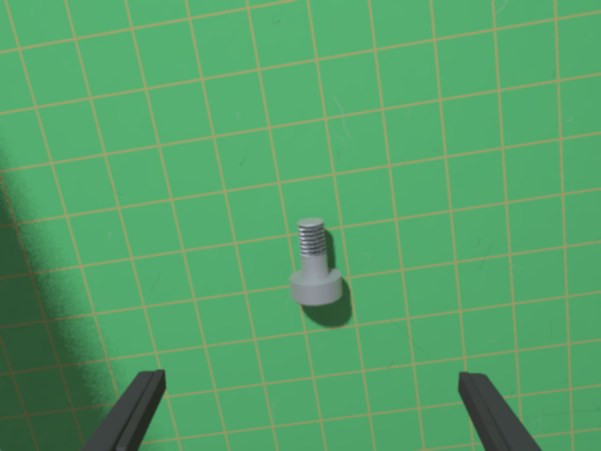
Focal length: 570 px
How far is it from the bolt located at column 315, row 269 over to point column 546, row 392?
5.3 inches.
At what distance from the camera does the bolt located at column 315, row 269 appear?
9.6 inches.
Tell me the distance between point column 564, row 336 and point column 565, row 259.
1.5 inches.
Give an estimate of the distance between point column 213, row 25 and point column 560, row 141.
6.1 inches.
